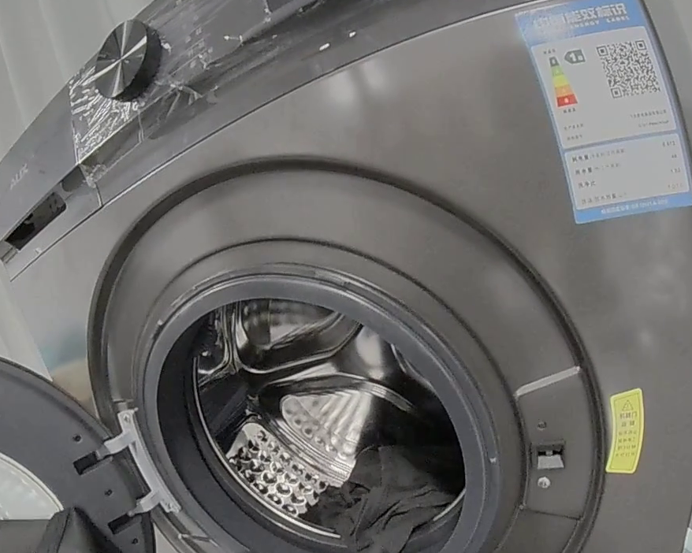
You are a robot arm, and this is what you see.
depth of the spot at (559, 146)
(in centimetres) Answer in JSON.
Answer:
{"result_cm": 20.8}
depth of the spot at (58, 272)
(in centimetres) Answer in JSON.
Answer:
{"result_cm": 34.8}
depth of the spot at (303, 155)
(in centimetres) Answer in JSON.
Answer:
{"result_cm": 25.2}
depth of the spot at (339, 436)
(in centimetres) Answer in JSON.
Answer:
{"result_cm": 63.1}
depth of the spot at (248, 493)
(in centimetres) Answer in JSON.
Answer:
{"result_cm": 42.4}
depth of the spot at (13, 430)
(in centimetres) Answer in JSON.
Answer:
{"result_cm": 28.1}
